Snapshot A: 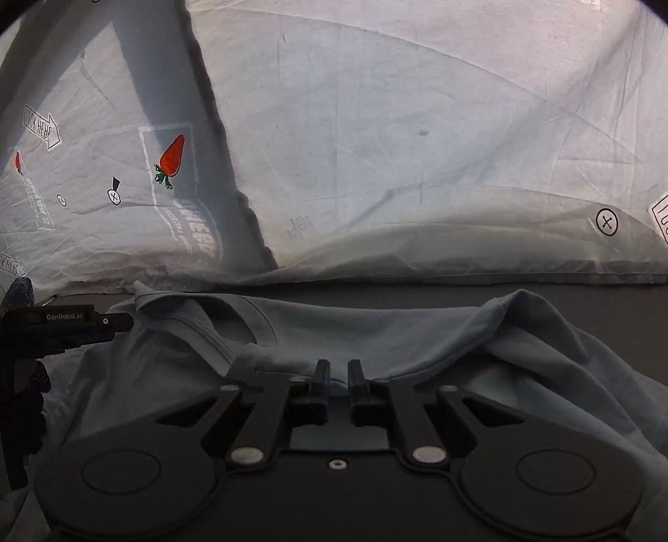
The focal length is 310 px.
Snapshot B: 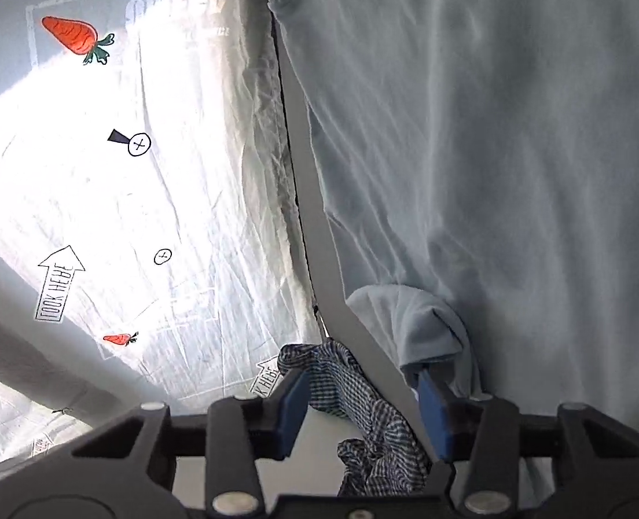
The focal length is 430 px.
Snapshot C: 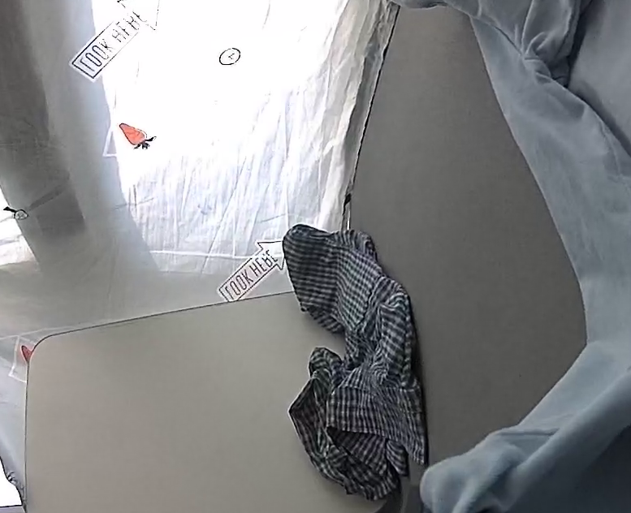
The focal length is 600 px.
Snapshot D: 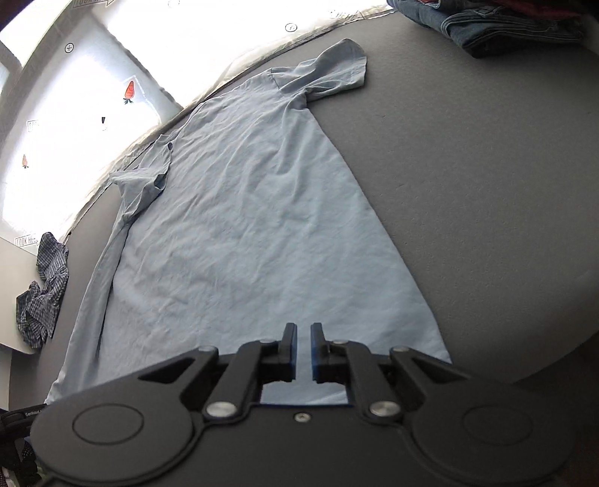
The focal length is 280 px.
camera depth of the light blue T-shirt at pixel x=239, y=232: 29.7 cm
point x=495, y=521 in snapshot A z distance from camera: 3.5 cm
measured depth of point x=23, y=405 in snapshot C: 94.3 cm
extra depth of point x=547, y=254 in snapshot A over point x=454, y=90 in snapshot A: 6.8 cm
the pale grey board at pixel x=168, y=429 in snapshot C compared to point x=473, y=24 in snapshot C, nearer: point x=473, y=24 in snapshot C
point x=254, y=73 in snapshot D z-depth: 55.6 cm
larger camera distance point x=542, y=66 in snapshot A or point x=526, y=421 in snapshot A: point x=542, y=66 in snapshot A
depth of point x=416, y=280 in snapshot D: 19.7 cm
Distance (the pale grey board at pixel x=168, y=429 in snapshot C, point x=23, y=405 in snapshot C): 29.3 cm
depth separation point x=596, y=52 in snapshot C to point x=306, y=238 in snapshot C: 64.3 cm
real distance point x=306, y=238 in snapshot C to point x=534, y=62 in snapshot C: 63.3 cm
